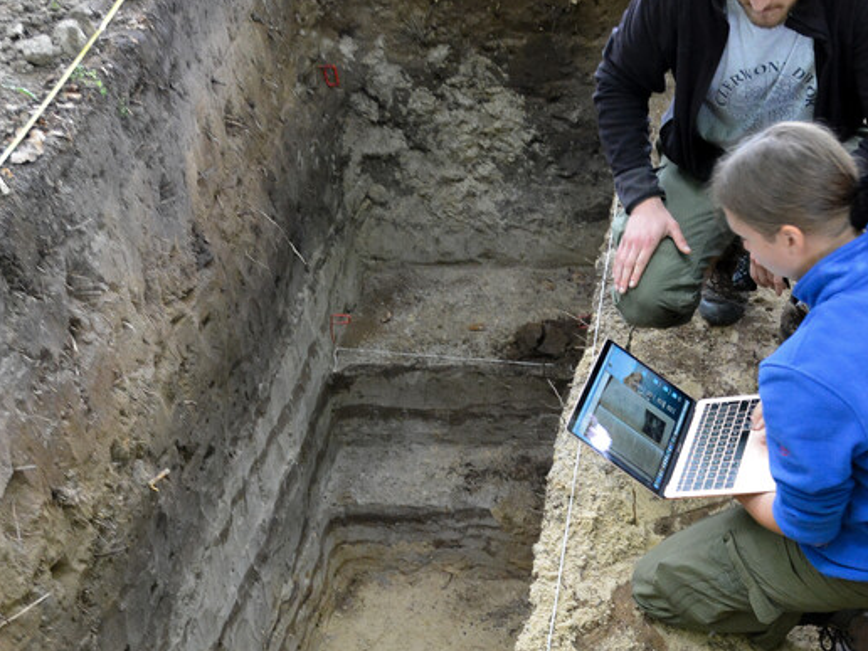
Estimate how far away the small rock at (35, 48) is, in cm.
304.1
